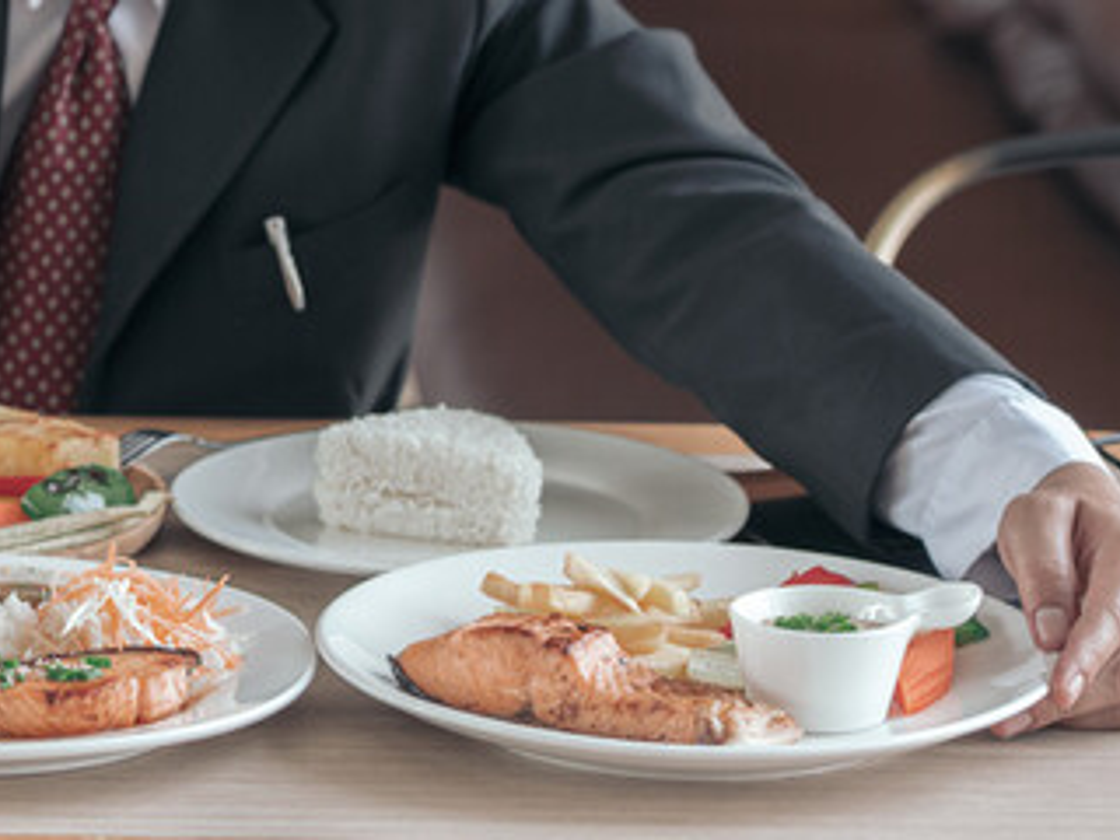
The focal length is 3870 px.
Prompt: How long is the grilled salmon fillet at x=579, y=684 in reality?
Response: Approx. 0.5 feet.

Prompt: Quick one: depth of the white shirt cuff at x=974, y=467?
Response: Approx. 5.2 feet.

Prompt: Guess how far the white plate at x=722, y=572 is from the lens.
Response: Approx. 5.1 feet.

Prompt: Longest side of the french fries at x=624, y=610 — how long?
Response: Approx. 0.3 feet.

